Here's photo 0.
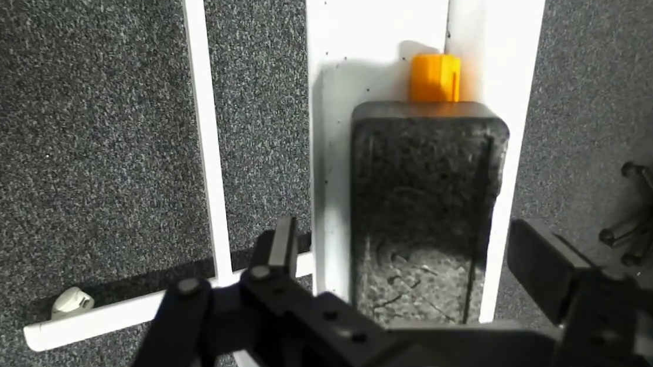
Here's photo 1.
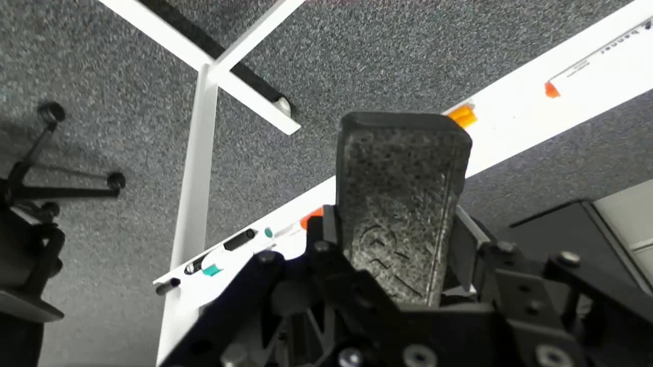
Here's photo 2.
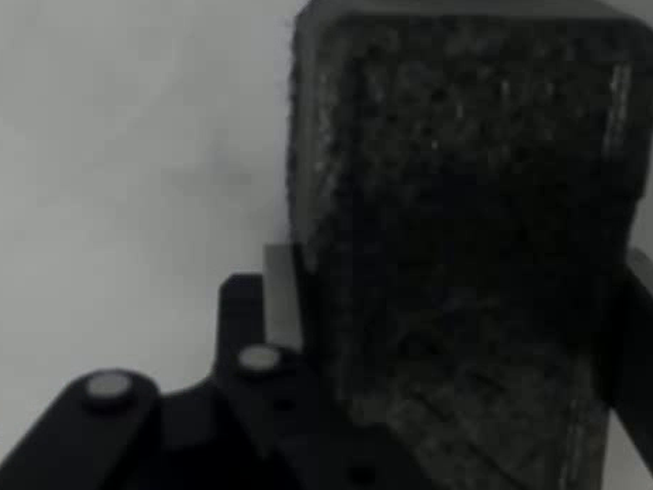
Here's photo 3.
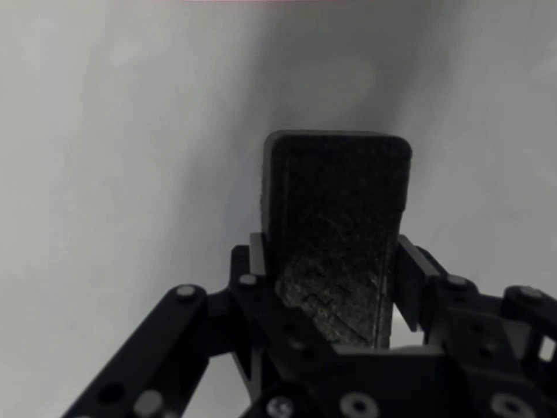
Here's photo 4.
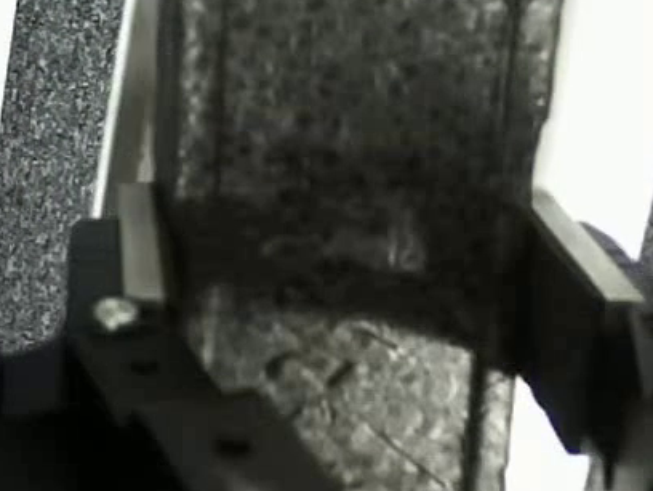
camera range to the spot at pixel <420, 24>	0.152 m
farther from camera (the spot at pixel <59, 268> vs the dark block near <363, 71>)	the spot at pixel <59, 268>
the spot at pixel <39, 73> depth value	0.933 m
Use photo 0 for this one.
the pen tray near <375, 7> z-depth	0.151 m
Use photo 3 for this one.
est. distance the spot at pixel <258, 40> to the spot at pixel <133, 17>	0.069 m
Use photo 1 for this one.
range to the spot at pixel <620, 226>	2.132 m
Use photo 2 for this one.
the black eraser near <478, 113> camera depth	0.136 m
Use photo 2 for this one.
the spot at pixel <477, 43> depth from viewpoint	0.133 m
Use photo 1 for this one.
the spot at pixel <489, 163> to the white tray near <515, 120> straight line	0.050 m
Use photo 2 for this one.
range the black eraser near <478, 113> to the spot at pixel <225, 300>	0.046 m
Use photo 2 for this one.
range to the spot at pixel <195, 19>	0.148 m
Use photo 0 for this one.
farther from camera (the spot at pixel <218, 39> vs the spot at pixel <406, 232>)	the spot at pixel <218, 39>
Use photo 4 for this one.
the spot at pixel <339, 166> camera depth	0.155 m
